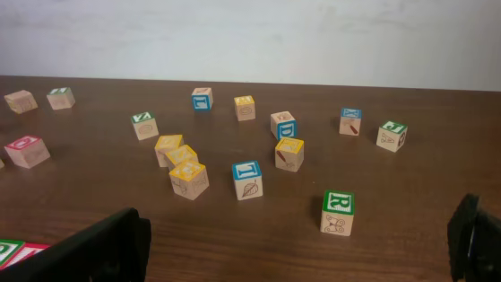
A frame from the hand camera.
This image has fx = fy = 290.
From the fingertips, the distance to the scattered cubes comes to 7.8 inches.
